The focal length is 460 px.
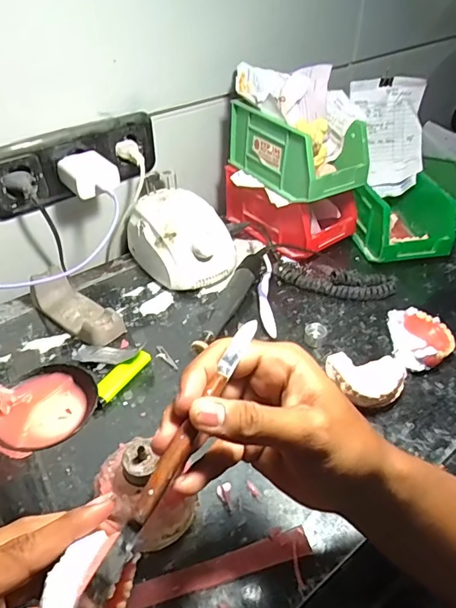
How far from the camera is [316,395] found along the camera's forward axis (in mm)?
265

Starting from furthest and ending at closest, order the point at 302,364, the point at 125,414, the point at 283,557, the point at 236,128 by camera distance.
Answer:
the point at 236,128
the point at 125,414
the point at 283,557
the point at 302,364

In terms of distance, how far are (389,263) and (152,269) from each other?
1.012 feet

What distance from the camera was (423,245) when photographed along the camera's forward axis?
61.0 cm

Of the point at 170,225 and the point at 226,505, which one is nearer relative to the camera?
the point at 226,505

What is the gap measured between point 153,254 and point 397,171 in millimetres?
367

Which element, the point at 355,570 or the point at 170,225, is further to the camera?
the point at 170,225

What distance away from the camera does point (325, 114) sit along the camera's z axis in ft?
1.938

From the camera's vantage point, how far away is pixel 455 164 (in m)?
0.867

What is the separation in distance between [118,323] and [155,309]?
56 mm

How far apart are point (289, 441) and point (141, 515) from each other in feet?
0.269

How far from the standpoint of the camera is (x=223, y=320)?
514 millimetres

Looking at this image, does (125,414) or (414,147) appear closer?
(125,414)

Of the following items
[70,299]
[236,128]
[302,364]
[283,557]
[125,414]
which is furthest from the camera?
[236,128]

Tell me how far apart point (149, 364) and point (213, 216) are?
0.219 m

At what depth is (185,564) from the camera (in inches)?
13.37

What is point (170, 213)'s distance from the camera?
57.7cm

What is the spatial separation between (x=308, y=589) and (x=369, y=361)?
0.228 metres

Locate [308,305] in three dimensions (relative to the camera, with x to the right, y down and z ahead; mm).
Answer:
(97, 2, 558)

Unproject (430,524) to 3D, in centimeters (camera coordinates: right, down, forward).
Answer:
(12.2, 13.3, 28.0)

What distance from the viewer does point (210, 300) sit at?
57.4cm

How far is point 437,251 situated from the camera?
603 millimetres

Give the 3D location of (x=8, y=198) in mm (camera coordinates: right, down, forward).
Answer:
(-247, -119, 521)
